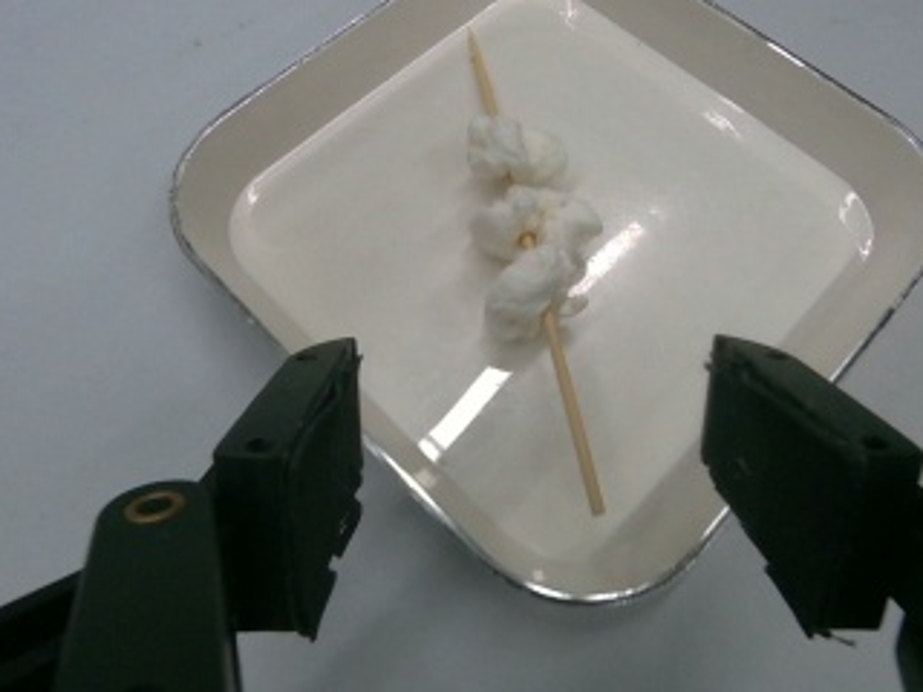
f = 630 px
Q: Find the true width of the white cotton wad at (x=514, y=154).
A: 1.5 centimetres
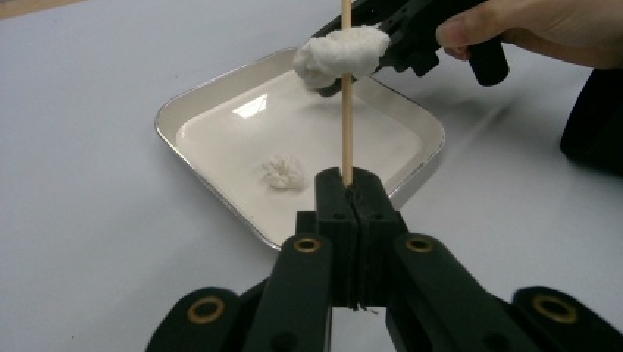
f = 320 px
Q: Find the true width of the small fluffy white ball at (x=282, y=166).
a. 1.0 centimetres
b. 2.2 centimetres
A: b. 2.2 centimetres
